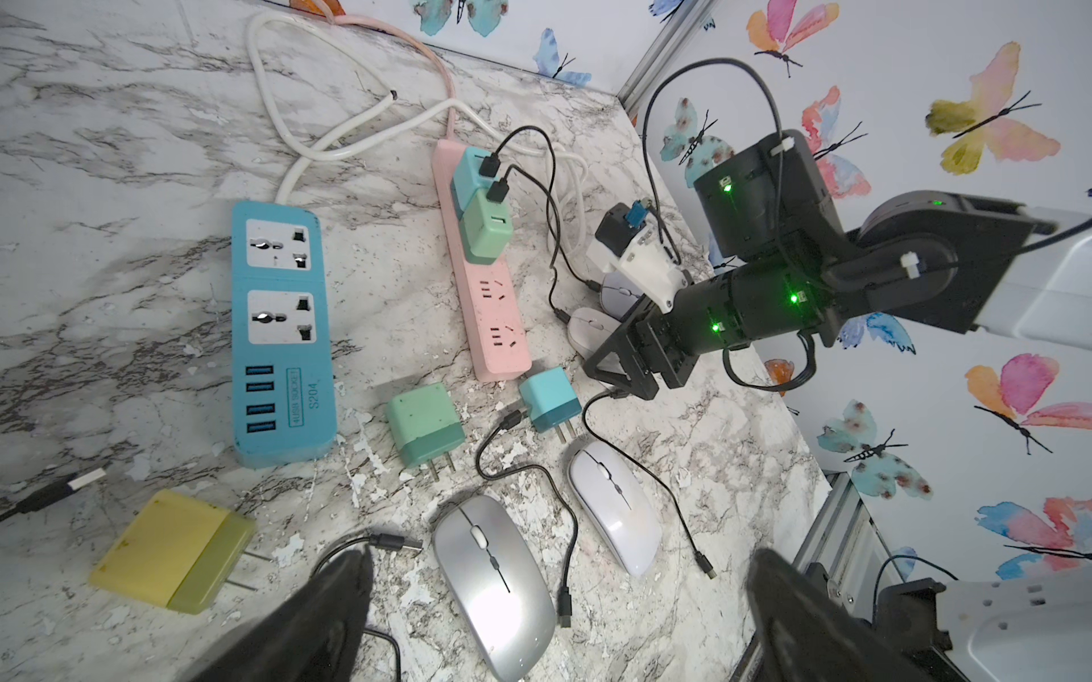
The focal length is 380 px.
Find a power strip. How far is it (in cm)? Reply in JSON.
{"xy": [282, 365], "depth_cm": 22.7}
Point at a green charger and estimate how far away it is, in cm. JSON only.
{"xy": [422, 418], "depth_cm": 26.5}
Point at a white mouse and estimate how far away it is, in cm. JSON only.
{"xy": [593, 325], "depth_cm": 40.6}
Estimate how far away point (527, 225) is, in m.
0.436
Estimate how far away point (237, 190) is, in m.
0.279
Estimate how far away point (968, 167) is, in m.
0.460
